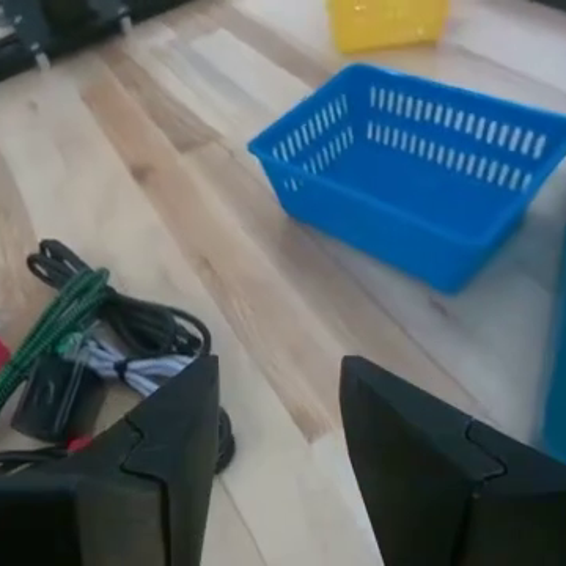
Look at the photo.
**Question:** To slip past the small blue basket seen at 407,159 without contact, should the gripper travel along the left or right part of the frame?
**Answer:** Left.

**Question:** Which side edge, left or right, could the small blue basket seen at 407,159 reach only after the longer sideways trip?
**Answer:** Left.

**Question:** Which way should the camera pan to bring the yellow basket seen at 376,24 to the centre of the view, left or right?
**Answer:** Right.

